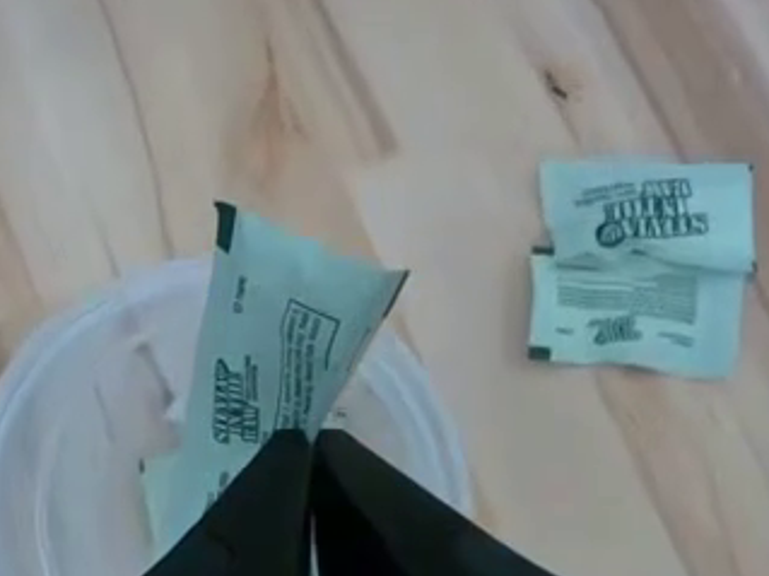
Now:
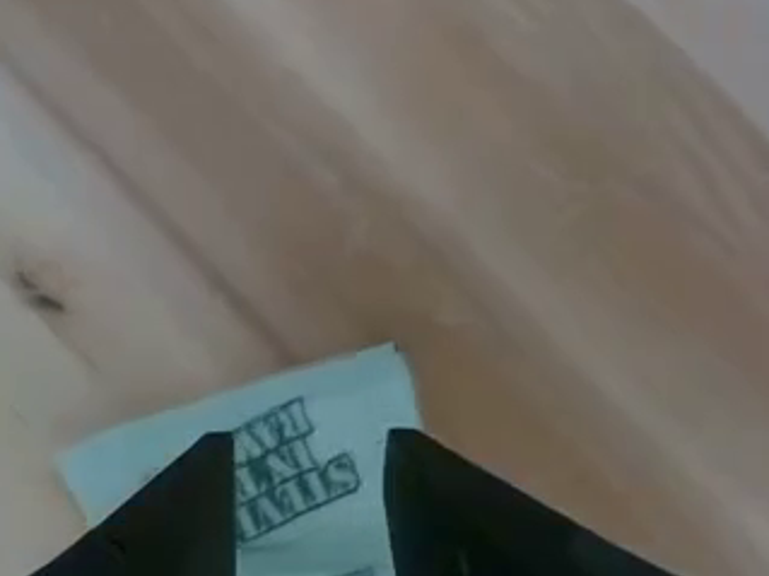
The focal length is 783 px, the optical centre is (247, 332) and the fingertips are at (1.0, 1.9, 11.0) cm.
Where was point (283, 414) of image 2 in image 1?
[675, 183]
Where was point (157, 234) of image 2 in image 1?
[632, 75]
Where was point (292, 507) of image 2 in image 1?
[667, 232]
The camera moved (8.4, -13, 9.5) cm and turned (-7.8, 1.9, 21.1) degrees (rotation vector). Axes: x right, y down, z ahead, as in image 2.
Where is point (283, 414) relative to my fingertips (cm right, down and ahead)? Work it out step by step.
Match in image 1: (675, 183)
Lens distortion: small
With the camera's turn undone = (675, 183) rotated by (7.8, -1.9, -21.1) degrees = (558, -72)
Parallax in y = -72 − 414 = -486 px
Pixels from centre = -72 − 332 = -404 px
Depth = (focal length × move down − pixels from centre × move ahead) / parallax = (783 × (-13) − (-404) × 9.5) / (-486) = (-10179 − (-3838)) / (-486) = -6341 / (-486) = 13.0 cm
Right of the camera = (x − centre x) × depth / focal length = (283 − 247) × 13.0 / 783 = 0.6 cm
Down from the camera = (y − centre y) × depth / focal length = (414 − 332) × 13.0 / 783 = 1.4 cm
Offset = (right, down, depth) − fingertips = (0.6, 1.4, 13.0) − (1.0, 1.9, 11.0) = (-0.4, -0.5, 2.0) cm
Between the fingers? no
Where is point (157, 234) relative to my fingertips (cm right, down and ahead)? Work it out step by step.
Match in image 1: (632, 75)
Lens distortion: small
With the camera's turn undone = (632, 75) rotated by (7.8, -1.9, -21.1) degrees = (482, -169)
Parallax in y = -169 − 234 = -403 px
Pixels from centre = -169 − 332 = -501 px
Depth = (focal length × move down − pixels from centre × move ahead) / parallax = (783 × (-13) − (-501) × 9.5) / (-403) = (-10179 − (-4759.5)) / (-403) = -5419.5 / (-403) = 13.4 cm
Right of the camera = (x − centre x) × depth / focal length = (157 − 247) × 13.4 / 783 = -1.5 cm
Down from the camera = (y − centre y) × depth / focal length = (234 − 332) × 13.4 / 783 = -1.7 cm
Offset = (right, down, depth) − fingertips = (-1.5, -1.7, 13.4) − (1.0, 1.9, 11.0) = (-2.5, -3.6, 2.4) cm
Between the fingers? no
